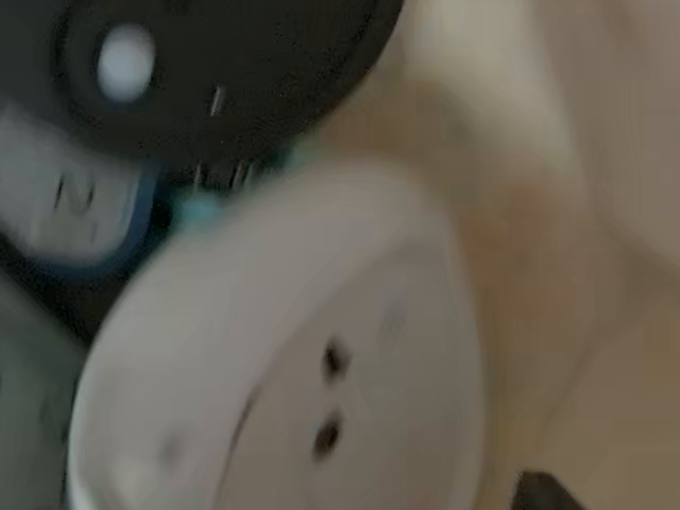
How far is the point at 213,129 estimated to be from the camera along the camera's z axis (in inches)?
5.89

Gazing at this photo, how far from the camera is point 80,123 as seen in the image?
140 mm

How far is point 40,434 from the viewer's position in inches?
6.03

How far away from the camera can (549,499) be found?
95mm

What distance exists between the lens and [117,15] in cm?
14.2

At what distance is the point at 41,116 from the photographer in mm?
137

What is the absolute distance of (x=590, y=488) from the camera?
14.9cm
